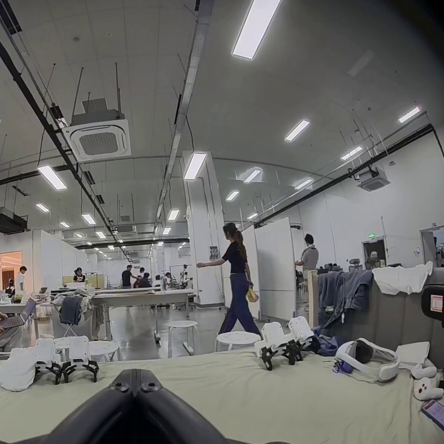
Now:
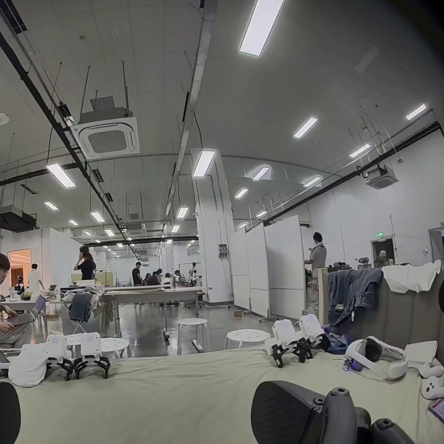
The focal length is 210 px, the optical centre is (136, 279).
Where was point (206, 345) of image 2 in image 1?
[197, 348]
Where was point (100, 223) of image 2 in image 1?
[91, 225]
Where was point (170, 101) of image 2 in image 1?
[162, 104]
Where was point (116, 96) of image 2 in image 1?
[108, 98]
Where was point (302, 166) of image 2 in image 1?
[293, 169]
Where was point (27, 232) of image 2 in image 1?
[18, 234]
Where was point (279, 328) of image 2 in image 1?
[268, 331]
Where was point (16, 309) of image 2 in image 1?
[6, 312]
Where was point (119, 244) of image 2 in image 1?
[110, 246]
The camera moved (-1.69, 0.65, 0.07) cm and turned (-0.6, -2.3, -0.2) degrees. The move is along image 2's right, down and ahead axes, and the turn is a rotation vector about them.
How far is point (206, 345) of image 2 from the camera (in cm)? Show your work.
Match in image 1: (197, 348)
Lens distortion: too large to triangulate
Depth: about 206.0 cm
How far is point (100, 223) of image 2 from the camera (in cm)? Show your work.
Match in image 1: (91, 225)
Lens distortion: small
Without the rotation = (91, 225) rotated by (0.6, 2.3, 0.2) degrees = (100, 223)
Disparity in x = 100 - 100 = 0 px, too small to triangulate
Depth: about 800.5 cm
